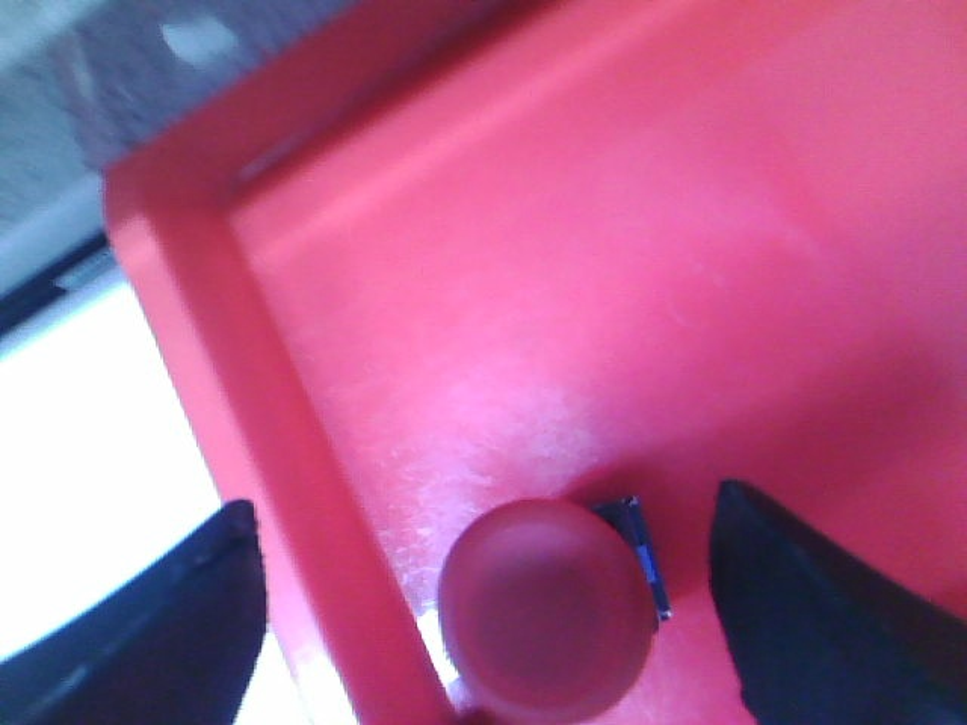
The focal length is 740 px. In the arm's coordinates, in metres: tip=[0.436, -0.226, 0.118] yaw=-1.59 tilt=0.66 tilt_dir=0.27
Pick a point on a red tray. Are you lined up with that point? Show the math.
Red tray: at (590, 249)
Where the gripper would land if it went straight down: (516, 548)
Gap right in the image ≈ 0.011 m
Gap up in the image ≈ 0.082 m
Image right, in the arm's axes = (cos(yaw), sin(yaw)) = (cos(-1.59), sin(-1.59)) = (-0.019, -1.000)
Image up, in the arm's axes = (-sin(yaw), cos(yaw)) = (1.000, -0.019)
Move = gap right × image right + gap up × image up = 0.011 × (-0.019, -1.000) + 0.082 × (1.000, -0.019) = (0.082, -0.013) m
New position = tip + move = (0.436, -0.226) + (0.082, -0.013) = (0.518, -0.239) m
Distance to move = √(0.082² + (-0.013)²) = 0.083 m
Lined up (within 0.02 m)? 0.083 ≥ 0.02, so no
